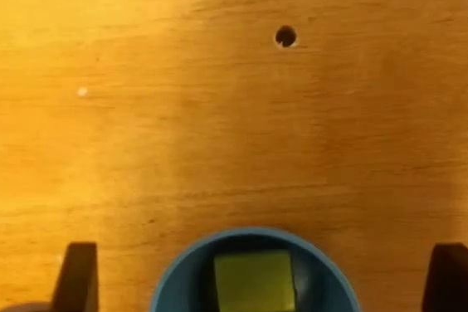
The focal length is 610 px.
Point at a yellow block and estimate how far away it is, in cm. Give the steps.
Location: (255, 282)
Opposite edges: (215, 287), (293, 281)
Span in the image = sqrt((293 - 215)^2 + (287 - 281)^2) = 78 px
Real span ≈ 3.4 cm
Distance from the camera = focal length * real span / span in the image = 610 * 3.4 / 78 = 26.6 cm
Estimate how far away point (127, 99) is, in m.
0.304
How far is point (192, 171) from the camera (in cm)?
30.1
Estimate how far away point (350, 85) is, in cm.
27.9
